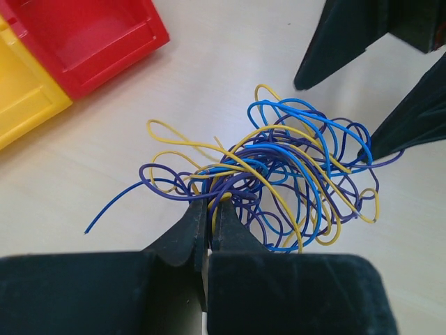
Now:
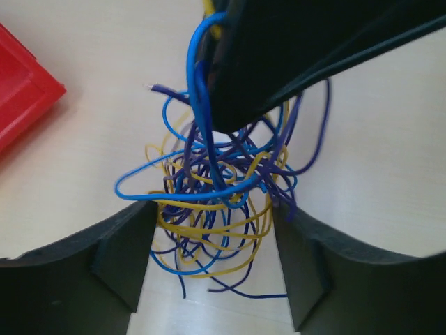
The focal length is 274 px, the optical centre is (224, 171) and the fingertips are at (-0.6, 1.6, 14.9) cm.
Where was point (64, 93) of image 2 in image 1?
[168, 41]
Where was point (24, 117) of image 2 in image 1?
[133, 54]
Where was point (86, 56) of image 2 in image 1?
[185, 13]
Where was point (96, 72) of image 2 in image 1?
[192, 29]
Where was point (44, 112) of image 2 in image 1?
[147, 54]
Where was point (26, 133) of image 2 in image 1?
[127, 70]
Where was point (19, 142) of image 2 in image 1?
[118, 76]
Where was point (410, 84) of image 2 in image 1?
out of view
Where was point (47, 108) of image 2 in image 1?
[151, 51]
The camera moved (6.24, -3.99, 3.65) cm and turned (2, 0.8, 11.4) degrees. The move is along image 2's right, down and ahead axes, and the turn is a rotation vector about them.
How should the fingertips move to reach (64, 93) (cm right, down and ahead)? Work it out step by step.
In image 1: (168, 41)
Lens distortion: small
With the camera's turn undone = (168, 41) rotated by (-2, -0.8, -11.4) degrees = (141, 66)
Shift in x = 141 - 64 = 77 px
Pixels from centre = 141 - 224 = -83 px
Depth = (focal length * move right - pixels from centre * move ahead) / shift = (274 * 6.24 - (-83) * 3.65) / 77 = (1709.76 - (-302.95)) / 77 = 2012.71 / 77 = 26.1 cm
Right of the camera ~ -15.5 cm
Down from the camera ~ -7.6 cm
From the fingertips = (right, down, depth) - fingertips = (-15.5, -7.6, 26.1) - (-0.6, 1.6, 14.9) = (-14.9, -9.2, 11.2) cm
Would closing now pinch that exact spot? no
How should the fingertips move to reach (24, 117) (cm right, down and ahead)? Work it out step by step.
In image 1: (133, 54)
Lens distortion: small
With the camera's turn undone = (133, 54) rotated by (-2, -0.8, -11.4) degrees = (110, 85)
Shift in x = 110 - 24 = 86 px
Pixels from centre = 110 - 224 = -114 px
Depth = (focal length * move right - pixels from centre * move ahead) / shift = (274 * 6.24 - (-114) * 3.65) / 86 = (1709.76 - (-416.1)) / 86 = 2125.86 / 86 = 24.7 cm
Right of the camera ~ -18.4 cm
Down from the camera ~ -4.9 cm
From the fingertips = (right, down, depth) - fingertips = (-18.4, -4.9, 24.7) - (-0.6, 1.6, 14.9) = (-17.8, -6.5, 9.8) cm
Would closing now pinch that exact spot? no
